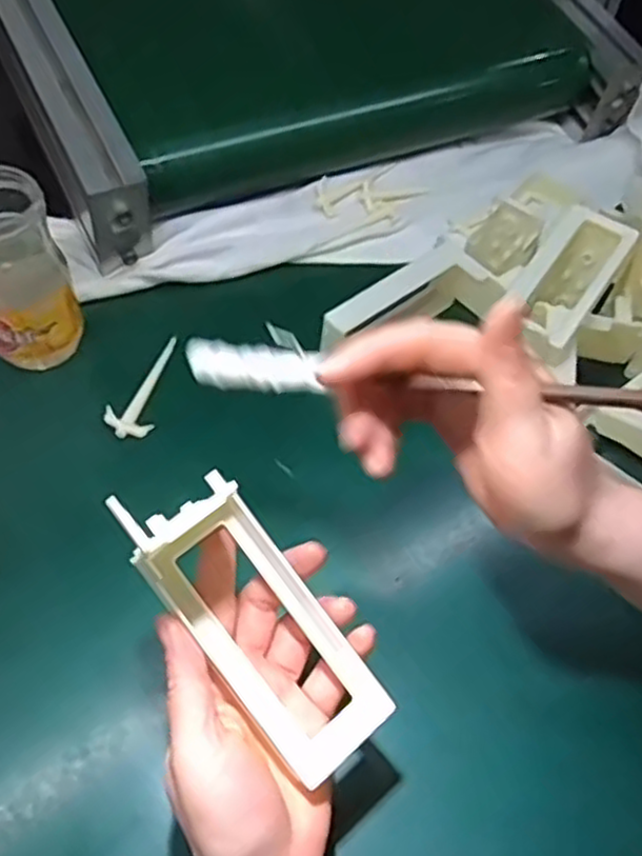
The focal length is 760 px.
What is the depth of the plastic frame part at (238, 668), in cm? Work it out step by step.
Edge pixels: (113, 495), (321, 785)
Real size ≈ 15.6 cm
Size in the image = sqrt((321 - 113)^2 + (785 - 495)^2) = 357 px
Depth = focal length * real size / size in the image = 760 * 15.6 / 357 = 33.2 cm
